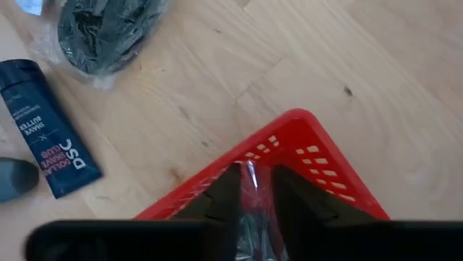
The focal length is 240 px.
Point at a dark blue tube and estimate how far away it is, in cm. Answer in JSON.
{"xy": [69, 169], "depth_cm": 17.6}
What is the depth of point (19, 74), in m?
0.17
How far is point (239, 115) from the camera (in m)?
0.16
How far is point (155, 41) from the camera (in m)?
0.18
